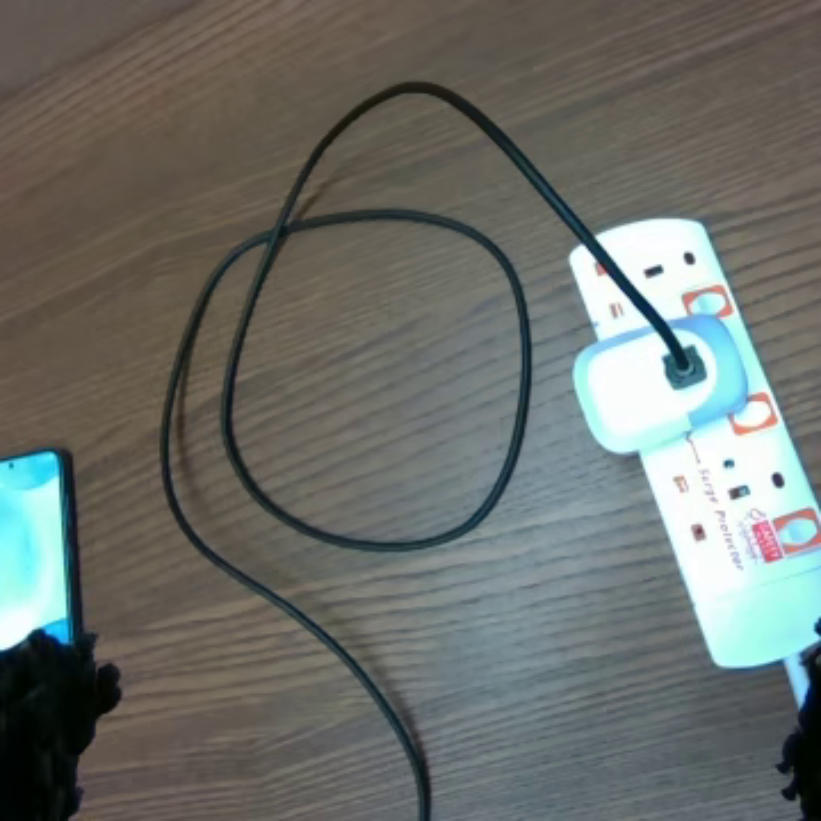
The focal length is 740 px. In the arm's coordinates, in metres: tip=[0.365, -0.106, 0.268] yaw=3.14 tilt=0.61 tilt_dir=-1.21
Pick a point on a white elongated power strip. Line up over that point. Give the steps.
White elongated power strip: at (742, 514)
Spot straight below the gripper: (594, 556)
Error right in the picture ~ 0.066 m
Error up in the picture ~ 0.020 m
Picture right, in the arm's axes = (cos(yaw), sin(yaw)) = (cos(3.14), sin(3.14)) = (-1.000, 0.002)
Picture up, in the arm's axes = (-sin(yaw), cos(yaw)) = (-0.002, -1.000)
Move = error right * picture right + error up * picture up = 0.066 * (-1.000, 0.002) + 0.020 * (-0.002, -1.000) = (-0.066, -0.020) m
Target = tip + move = (0.365, -0.106) + (-0.066, -0.020) = (0.299, -0.126) m
Length of the move = sqrt((-0.066)**2 + (-0.020)**2) = 0.069 m
Lined up before moving (within 0.02 m)? 0.069 >= 0.02, so no
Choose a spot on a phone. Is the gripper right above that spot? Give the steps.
Phone: at (17, 486)
Spot straight below the gripper: (594, 556)
Error right in the picture ~ -0.345 m
Error up in the picture ~ 0.033 m
Picture right, in the arm's axes = (cos(yaw), sin(yaw)) = (cos(3.14), sin(3.14)) = (-1.000, 0.002)
Picture up, in the arm's axes = (-sin(yaw), cos(yaw)) = (-0.002, -1.000)
Move = error right * picture right + error up * picture up = -0.345 * (-1.000, 0.002) + 0.033 * (-0.002, -1.000) = (0.345, -0.034) m
Target = tip + move = (0.365, -0.106) + (0.345, -0.034) = (0.710, -0.140) m
Length of the move = sqrt(0.345**2 + (-0.034)**2) = 0.347 m
Lined up (within 0.02 m)? 0.347 >= 0.02, so no
